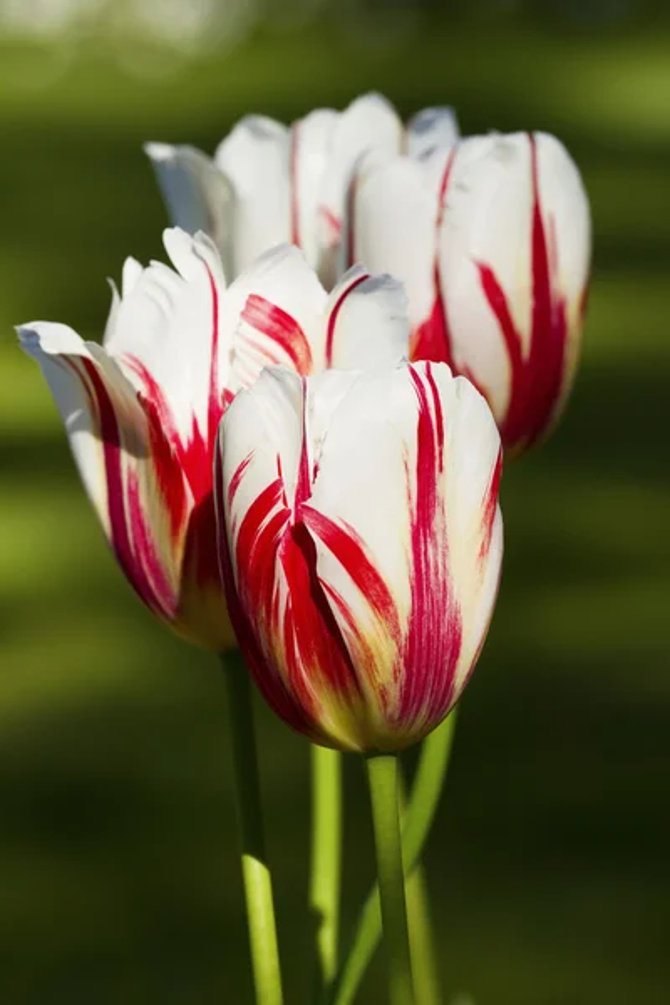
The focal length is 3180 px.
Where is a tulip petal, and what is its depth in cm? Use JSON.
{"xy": [359, 545], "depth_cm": 52.9}
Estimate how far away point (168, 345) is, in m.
0.553
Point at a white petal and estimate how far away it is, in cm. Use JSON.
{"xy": [392, 501], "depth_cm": 52.7}
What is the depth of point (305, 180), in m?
0.661
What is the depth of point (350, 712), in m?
0.536
